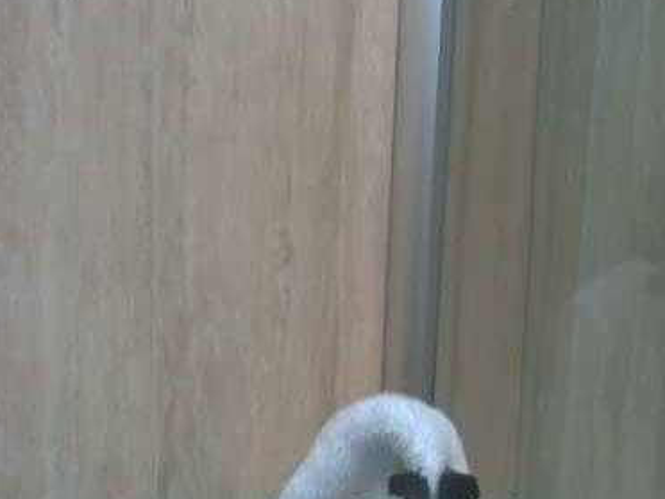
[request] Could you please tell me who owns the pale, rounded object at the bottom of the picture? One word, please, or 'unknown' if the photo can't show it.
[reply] Unknown
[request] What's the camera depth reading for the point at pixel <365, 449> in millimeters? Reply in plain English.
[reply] Close to 197 mm.
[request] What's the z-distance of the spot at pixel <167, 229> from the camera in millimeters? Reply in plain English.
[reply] About 334 mm.
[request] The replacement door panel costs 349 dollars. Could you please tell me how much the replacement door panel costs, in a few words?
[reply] 349 dollars
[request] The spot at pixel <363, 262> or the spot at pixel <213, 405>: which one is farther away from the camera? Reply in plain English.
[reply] It's the spot at pixel <363, 262>.
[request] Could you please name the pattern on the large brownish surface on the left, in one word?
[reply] Woodgrain
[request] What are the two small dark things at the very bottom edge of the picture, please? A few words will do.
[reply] The gripper's fingertips
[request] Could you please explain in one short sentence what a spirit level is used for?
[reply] A spirit level is used to check whether a surface is perfectly horizontal or vertical.
